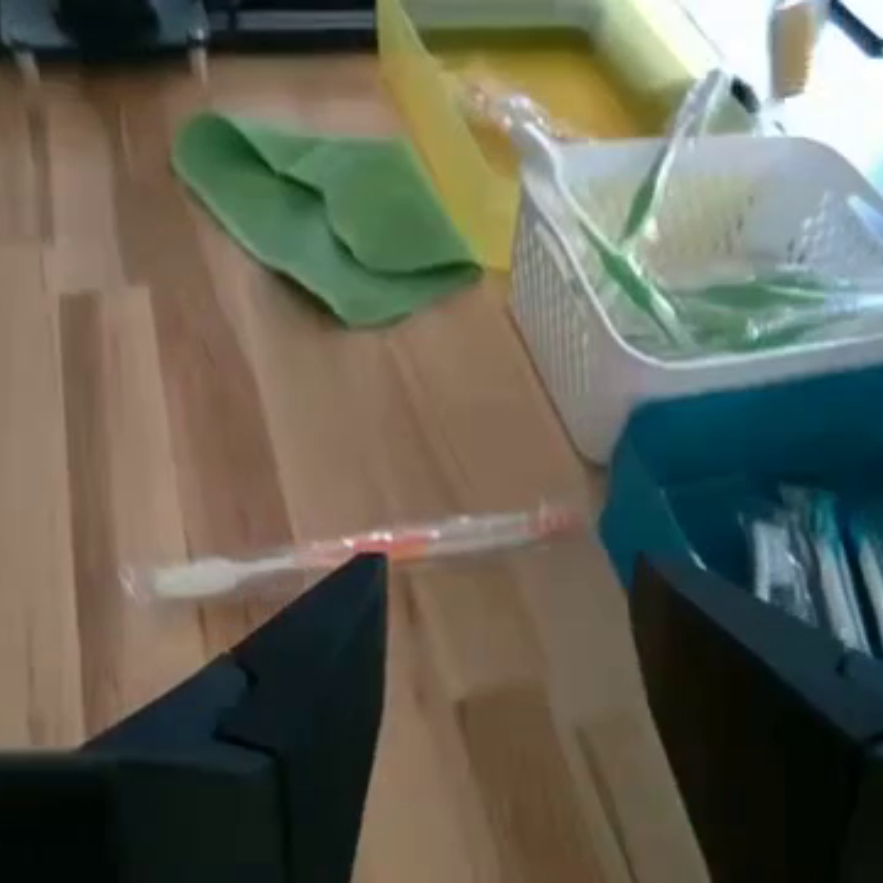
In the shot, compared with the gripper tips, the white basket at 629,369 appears higher.
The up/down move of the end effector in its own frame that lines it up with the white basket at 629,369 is 3.1 centimeters down.
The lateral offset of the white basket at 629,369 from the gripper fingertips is 6.3 centimeters right.
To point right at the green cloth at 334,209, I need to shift 7.6 centimeters left and 1.9 centimeters up.
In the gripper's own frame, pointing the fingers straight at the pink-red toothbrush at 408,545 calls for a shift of 2.8 centimeters left and 10.9 centimeters down.
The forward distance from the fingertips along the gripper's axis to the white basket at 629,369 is 21.6 centimeters.
